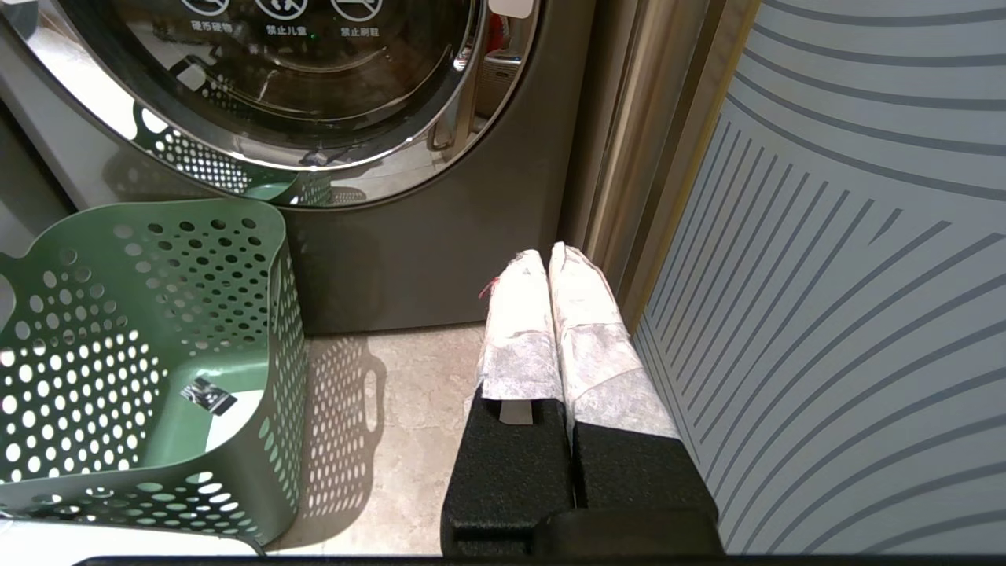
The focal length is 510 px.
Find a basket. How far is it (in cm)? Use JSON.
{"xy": [196, 260], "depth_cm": 70.8}
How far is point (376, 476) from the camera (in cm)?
72.9
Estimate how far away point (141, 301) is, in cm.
71.7
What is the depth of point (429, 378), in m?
0.85
